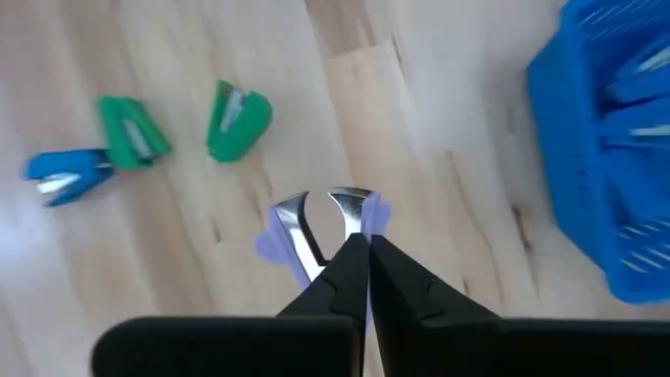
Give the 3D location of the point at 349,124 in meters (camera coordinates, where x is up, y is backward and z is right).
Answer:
(0.035, -0.178, 0.007)

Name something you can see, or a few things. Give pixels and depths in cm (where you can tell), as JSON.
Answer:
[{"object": "blue basket", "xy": [598, 158], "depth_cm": 12.0}, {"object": "table", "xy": [440, 137], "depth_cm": 17.7}, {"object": "lilac staple remover", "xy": [293, 238]}]

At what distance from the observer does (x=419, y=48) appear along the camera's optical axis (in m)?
0.17

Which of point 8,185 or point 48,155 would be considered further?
point 8,185

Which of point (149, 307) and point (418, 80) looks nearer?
point (418, 80)

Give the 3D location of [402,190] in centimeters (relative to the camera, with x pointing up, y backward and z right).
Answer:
(0.0, -18.1, 3.5)

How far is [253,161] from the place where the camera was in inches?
7.21

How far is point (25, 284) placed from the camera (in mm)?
198

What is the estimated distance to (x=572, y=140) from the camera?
13.2 cm

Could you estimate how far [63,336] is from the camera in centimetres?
20.1

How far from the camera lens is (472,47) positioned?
0.559 ft

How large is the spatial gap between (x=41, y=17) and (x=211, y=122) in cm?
11.3

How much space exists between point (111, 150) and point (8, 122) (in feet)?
0.24

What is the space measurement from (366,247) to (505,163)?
119 millimetres

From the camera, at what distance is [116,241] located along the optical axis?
0.19m

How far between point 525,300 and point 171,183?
20.5 cm

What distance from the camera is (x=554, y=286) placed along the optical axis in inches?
7.19

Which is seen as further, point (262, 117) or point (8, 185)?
point (8, 185)
